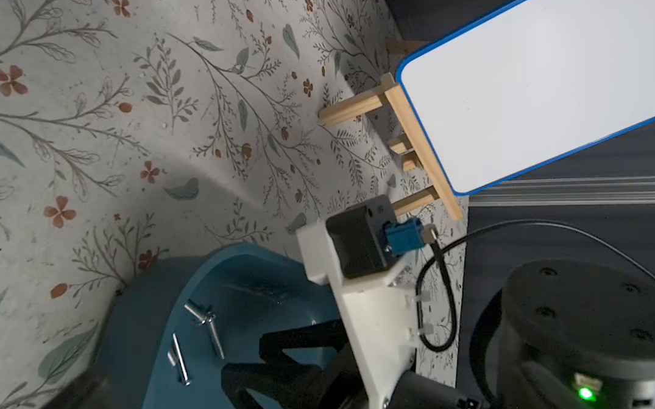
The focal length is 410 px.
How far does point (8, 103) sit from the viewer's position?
176 mm

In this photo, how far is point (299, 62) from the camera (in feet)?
1.227

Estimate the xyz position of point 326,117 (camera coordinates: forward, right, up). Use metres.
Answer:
(0.401, -0.002, 0.083)

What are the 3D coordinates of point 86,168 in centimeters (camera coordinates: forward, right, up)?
(20.8, -12.7, 1.8)

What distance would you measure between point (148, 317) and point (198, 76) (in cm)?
15.4

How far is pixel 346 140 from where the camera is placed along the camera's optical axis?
1.475 feet

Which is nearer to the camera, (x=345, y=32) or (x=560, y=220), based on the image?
(x=345, y=32)

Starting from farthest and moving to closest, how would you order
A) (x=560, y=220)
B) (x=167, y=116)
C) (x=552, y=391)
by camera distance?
(x=560, y=220) → (x=167, y=116) → (x=552, y=391)

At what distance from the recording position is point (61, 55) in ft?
0.638

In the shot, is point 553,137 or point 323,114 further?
point 553,137

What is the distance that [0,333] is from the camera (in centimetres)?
17.9

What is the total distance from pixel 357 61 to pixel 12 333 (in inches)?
16.03

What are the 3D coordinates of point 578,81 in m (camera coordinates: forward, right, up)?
(0.389, 0.235, 0.110)

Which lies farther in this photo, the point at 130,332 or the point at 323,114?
the point at 323,114

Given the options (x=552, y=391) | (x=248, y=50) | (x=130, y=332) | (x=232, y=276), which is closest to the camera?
(x=552, y=391)

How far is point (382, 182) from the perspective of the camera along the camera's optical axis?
1.738 ft

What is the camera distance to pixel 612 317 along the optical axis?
0.151 meters

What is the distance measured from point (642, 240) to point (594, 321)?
802 mm

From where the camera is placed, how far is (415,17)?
61.7cm

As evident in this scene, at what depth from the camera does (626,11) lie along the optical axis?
1.116ft

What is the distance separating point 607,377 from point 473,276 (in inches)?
31.22

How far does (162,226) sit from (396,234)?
0.142 m
